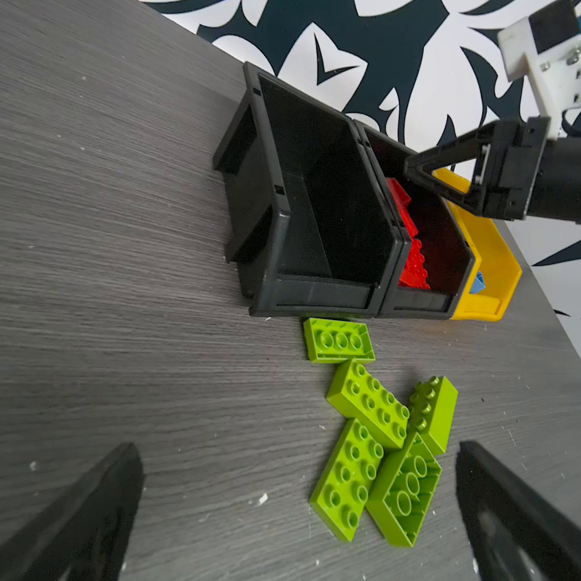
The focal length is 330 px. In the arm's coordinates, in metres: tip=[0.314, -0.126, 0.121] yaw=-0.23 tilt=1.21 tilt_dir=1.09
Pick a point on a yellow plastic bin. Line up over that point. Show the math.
Yellow plastic bin: at (484, 305)
Spot straight below the gripper: (174, 504)
Gap right in the image ~ 0.322 m
Gap up in the image ~ 0.200 m
Image right, in the arm's axes = (cos(yaw), sin(yaw)) = (cos(-0.23), sin(-0.23)) = (0.974, -0.228)
Image up, in the arm's axes = (-sin(yaw), cos(yaw)) = (0.228, 0.974)
Move = gap right * image right + gap up * image up = 0.322 * (0.974, -0.228) + 0.200 * (0.228, 0.974) = (0.359, 0.121) m
Target = tip + move = (0.314, -0.126) + (0.359, 0.121) = (0.673, -0.005) m
Distance to move = sqrt(0.359**2 + 0.121**2) = 0.379 m
Already lined up (within 0.02 m)? 0.379 >= 0.02, so no
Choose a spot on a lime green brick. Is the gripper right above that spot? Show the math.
Lime green brick: at (343, 489)
Spot straight below the gripper: (174, 504)
Gap right in the image ~ 0.104 m
Gap up in the image ~ 0.012 m
Image right, in the arm's axes = (cos(yaw), sin(yaw)) = (cos(-0.23), sin(-0.23)) = (0.974, -0.228)
Image up, in the arm's axes = (-sin(yaw), cos(yaw)) = (0.228, 0.974)
Move = gap right * image right + gap up * image up = 0.104 * (0.974, -0.228) + 0.012 * (0.228, 0.974) = (0.104, -0.012) m
Target = tip + move = (0.314, -0.126) + (0.104, -0.012) = (0.418, -0.138) m
Distance to move = sqrt(0.104**2 + (-0.012)**2) = 0.105 m
Lined up (within 0.02 m)? 0.105 >= 0.02, so no
